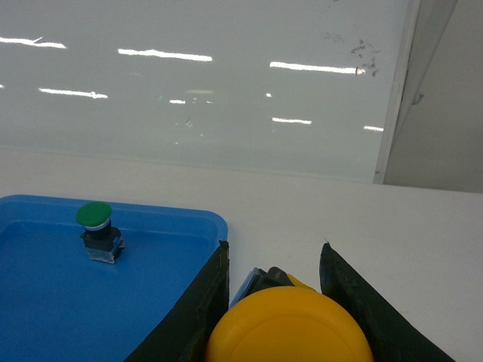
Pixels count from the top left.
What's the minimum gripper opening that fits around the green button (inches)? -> 1.5 inches
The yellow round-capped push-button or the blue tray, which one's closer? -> the yellow round-capped push-button
